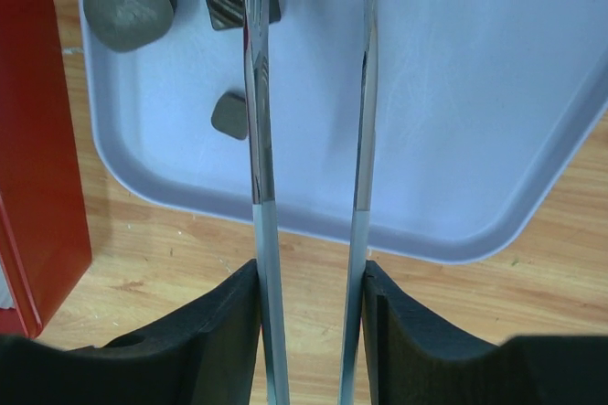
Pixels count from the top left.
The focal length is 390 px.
Question: In this photo, is the gripper on the left or the right side of the tray near (505, 70)?
Answer: Left

Question: Horizontally, does moving the gripper right lead toward the red box near (5, 73)?
Answer: No

